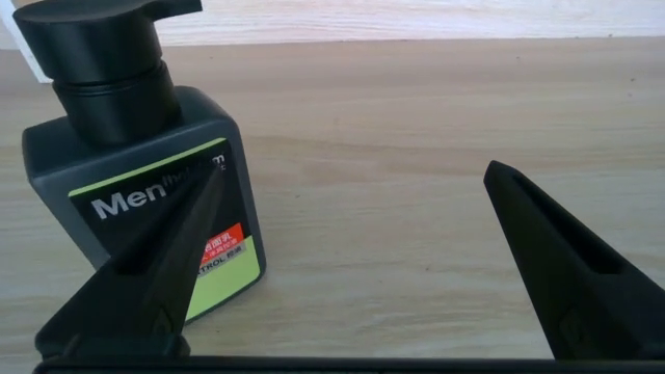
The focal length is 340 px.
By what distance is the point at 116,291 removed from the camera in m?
0.07

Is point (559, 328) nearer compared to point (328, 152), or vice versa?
point (559, 328)

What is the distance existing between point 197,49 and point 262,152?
0.26 m

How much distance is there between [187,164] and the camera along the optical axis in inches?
4.78

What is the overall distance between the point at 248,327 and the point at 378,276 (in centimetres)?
7.3

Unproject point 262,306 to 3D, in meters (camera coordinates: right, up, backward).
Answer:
(-0.036, -0.061, -0.175)

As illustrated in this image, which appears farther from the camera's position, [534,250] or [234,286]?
[234,286]

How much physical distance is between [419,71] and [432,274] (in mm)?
271

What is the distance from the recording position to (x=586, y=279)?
7.3cm

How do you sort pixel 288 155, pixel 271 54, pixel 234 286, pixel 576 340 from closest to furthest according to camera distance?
1. pixel 576 340
2. pixel 234 286
3. pixel 288 155
4. pixel 271 54

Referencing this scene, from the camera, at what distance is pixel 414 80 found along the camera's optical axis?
1.205 feet

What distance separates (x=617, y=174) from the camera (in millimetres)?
256

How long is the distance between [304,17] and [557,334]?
44.9cm

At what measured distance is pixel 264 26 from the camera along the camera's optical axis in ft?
1.45

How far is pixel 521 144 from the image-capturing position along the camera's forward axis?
0.28 metres

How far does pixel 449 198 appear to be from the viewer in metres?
0.23

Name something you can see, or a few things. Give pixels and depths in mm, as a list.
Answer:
- pump bottle (145, 197): 119 mm

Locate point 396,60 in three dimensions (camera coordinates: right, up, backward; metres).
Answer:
(0.077, 0.153, -0.405)
